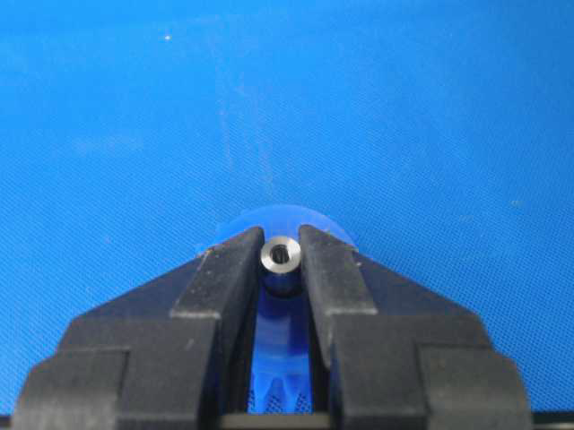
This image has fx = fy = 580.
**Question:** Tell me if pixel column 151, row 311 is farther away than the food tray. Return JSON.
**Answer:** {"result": null}

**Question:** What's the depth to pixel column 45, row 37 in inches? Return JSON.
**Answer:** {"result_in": 10.4}

